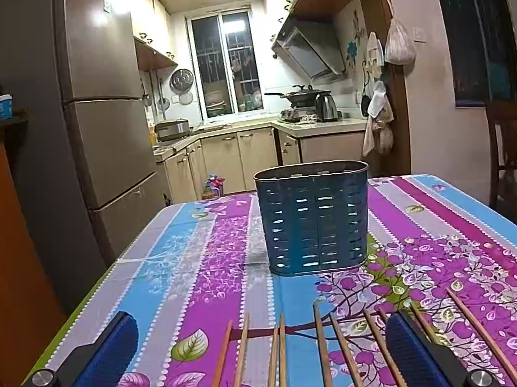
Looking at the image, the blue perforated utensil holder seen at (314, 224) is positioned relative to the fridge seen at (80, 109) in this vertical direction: down.
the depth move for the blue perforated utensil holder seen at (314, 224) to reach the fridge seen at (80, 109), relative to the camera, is farther
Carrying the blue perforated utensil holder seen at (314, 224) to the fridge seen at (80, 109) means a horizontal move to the left in the frame.
